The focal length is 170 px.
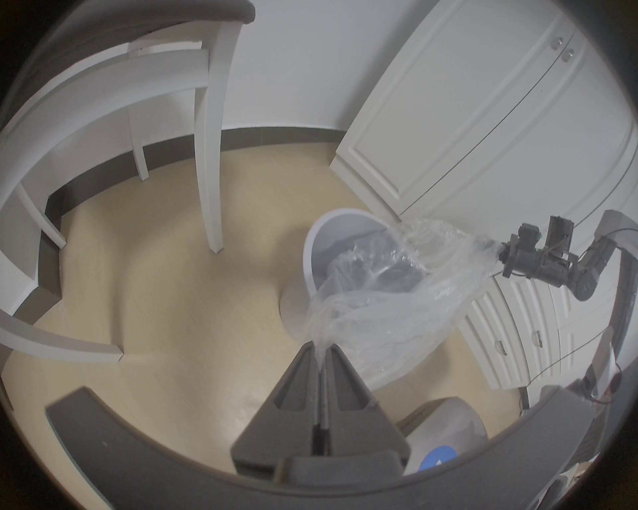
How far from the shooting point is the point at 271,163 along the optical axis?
24.53 inches

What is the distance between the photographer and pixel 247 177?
1.752 feet

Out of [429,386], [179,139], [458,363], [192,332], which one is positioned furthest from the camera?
[458,363]

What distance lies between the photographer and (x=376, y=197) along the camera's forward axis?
68.7 centimetres

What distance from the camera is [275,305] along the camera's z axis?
0.389 m

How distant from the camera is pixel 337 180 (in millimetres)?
749

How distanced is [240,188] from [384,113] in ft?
1.876

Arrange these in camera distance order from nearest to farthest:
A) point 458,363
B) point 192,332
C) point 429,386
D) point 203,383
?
point 203,383
point 192,332
point 429,386
point 458,363

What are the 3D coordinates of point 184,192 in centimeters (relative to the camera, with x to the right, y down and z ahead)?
(-39.7, -18.8, 41.0)

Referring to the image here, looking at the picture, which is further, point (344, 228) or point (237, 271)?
point (237, 271)

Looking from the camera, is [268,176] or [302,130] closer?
[268,176]

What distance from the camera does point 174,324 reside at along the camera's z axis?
0.273 m

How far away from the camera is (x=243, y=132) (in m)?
0.537

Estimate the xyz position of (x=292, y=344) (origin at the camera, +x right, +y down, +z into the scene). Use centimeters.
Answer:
(-5.9, 20.1, 35.8)

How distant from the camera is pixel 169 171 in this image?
0.411m

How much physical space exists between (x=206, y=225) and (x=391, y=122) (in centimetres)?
66.1

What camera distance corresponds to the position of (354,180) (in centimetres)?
72.5

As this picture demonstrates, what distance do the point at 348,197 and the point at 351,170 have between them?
0.421 ft

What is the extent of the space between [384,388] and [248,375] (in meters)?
0.368

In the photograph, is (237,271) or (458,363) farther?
(458,363)

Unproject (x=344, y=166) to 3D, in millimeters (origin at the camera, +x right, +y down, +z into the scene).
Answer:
(114, -408, 724)

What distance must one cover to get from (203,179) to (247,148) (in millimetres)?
539

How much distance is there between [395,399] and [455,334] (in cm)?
47.8
